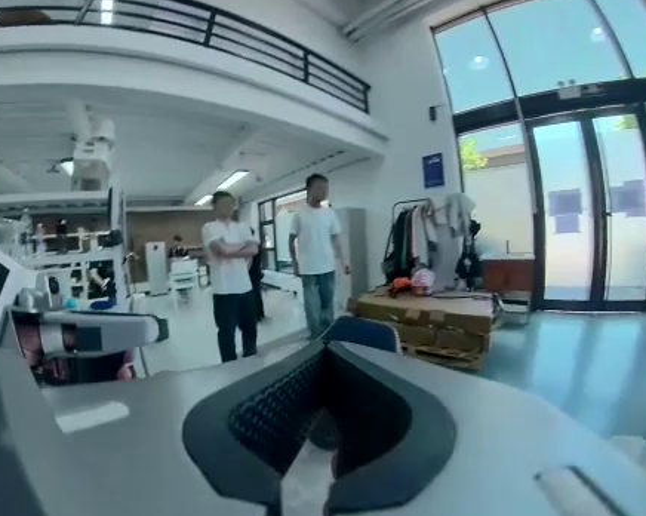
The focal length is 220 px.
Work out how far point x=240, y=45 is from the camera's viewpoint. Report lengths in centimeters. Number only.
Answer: 169.1
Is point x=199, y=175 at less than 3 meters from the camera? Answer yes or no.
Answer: no
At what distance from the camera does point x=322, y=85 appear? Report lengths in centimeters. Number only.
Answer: 254.5
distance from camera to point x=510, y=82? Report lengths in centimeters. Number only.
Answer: 182.2
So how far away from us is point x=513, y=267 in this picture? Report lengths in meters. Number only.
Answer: 2.042
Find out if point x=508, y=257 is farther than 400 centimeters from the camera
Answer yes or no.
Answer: no
